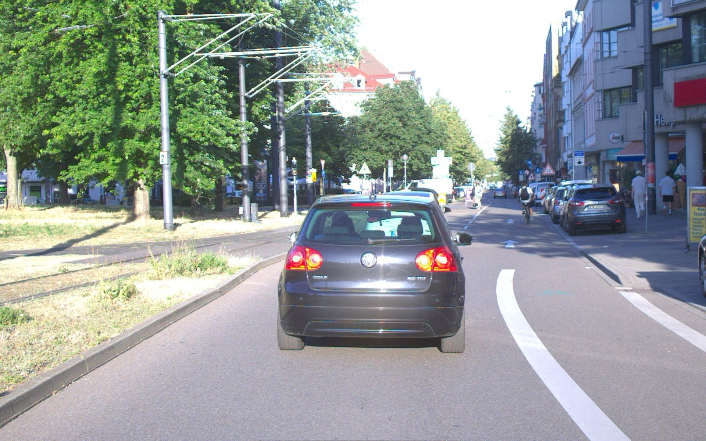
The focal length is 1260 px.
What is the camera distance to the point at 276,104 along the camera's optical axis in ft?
185

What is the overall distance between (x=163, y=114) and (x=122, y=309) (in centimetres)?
2982

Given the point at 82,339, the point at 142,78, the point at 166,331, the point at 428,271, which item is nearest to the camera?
the point at 428,271

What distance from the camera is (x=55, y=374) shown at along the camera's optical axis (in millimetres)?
9432

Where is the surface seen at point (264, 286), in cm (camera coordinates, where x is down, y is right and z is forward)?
(105, -130, 1899)

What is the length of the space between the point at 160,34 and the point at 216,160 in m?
4.77

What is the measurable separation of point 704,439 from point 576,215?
114ft

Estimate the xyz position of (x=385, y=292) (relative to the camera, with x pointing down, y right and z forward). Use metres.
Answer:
(0.69, 0.31, 11.39)

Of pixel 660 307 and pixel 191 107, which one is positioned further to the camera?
pixel 191 107

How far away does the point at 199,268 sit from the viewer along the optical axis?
20.5m

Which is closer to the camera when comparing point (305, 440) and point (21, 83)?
point (305, 440)

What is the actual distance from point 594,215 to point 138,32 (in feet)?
54.3

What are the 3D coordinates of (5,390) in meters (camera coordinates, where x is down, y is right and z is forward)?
(1.16, -2.31, 8.44)

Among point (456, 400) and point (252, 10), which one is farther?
point (252, 10)

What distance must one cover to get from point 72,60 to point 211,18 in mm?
5406

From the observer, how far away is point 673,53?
2229 inches

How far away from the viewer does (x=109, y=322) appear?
44.2 feet

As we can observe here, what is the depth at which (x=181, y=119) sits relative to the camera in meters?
42.4

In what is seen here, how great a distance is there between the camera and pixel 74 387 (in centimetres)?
947

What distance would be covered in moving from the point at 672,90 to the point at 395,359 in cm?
4709

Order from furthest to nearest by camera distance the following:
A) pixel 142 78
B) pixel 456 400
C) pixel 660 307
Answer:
pixel 142 78 → pixel 660 307 → pixel 456 400

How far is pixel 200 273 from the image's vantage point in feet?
66.9

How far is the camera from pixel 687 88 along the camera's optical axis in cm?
4583
